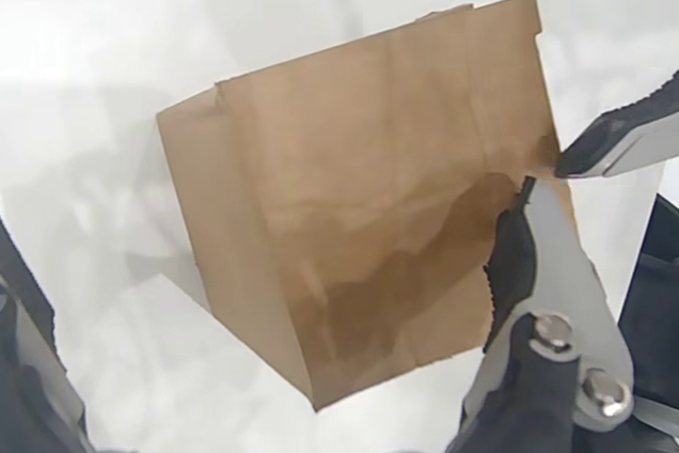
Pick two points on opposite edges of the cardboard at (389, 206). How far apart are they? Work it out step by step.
True span ≈ 8.3 cm
Opposite edges: (338, 47), (438, 359)
Apparent span = √((438 − 338)² + (359 − 47)²) = 328 px
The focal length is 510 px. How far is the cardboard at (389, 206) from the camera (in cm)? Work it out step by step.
Distance from the camera = focal length × true span / apparent span = 510 × 8.3 / 328 = 12.9 cm
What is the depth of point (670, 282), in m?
0.62
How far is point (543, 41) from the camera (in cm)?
26.0
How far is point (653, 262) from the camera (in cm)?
64.1
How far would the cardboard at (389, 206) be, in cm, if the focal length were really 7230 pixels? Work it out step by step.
Distance from the camera = focal length × true span / apparent span = 7230 × 8.3 / 328 = 183.0 cm
